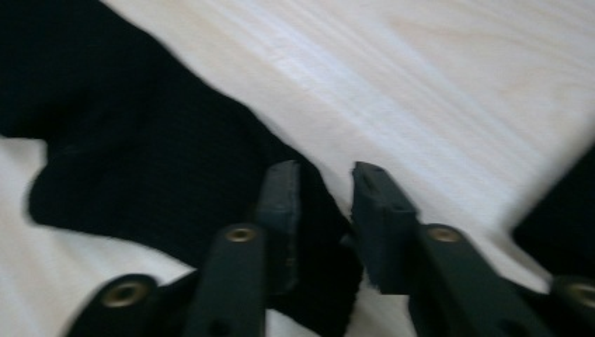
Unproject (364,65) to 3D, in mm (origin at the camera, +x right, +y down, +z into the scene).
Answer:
(31, -48, 142)

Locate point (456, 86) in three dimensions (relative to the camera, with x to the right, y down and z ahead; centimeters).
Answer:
(7.0, -3.6, 13.4)

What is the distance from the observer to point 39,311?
0.127 meters

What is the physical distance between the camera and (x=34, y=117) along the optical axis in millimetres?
140

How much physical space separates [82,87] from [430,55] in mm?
164

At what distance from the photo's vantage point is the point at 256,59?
14.9 centimetres

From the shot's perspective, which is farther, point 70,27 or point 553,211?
point 70,27

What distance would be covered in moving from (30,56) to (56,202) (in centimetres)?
10.0

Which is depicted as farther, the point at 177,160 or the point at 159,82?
the point at 159,82

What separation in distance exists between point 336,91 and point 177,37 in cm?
8.9

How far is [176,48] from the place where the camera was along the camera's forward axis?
0.514 feet

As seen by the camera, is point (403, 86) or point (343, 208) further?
point (403, 86)

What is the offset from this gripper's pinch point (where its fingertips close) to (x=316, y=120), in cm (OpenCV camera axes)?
(0.0, -2.8, 2.4)

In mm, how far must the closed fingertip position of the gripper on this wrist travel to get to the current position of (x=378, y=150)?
34

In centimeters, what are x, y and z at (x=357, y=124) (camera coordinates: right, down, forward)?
(2.6, -1.9, 13.4)

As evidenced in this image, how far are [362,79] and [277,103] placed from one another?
0.134 ft

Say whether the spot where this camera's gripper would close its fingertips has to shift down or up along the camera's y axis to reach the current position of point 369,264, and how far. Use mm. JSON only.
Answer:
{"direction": "down", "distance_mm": 20}

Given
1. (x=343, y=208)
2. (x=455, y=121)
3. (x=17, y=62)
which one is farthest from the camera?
(x=17, y=62)

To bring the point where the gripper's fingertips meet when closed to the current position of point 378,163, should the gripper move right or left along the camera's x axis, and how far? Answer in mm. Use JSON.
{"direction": "right", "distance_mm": 25}

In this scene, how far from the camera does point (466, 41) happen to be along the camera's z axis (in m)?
0.139

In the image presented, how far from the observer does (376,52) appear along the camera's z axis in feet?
0.468

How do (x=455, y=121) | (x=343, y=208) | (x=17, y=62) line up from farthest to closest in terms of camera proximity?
1. (x=17, y=62)
2. (x=455, y=121)
3. (x=343, y=208)

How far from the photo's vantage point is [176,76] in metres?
0.144

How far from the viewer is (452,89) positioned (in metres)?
0.134

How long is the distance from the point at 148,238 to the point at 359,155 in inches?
3.48

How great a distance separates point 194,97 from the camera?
5.33 inches

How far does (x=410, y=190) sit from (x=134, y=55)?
14.6cm
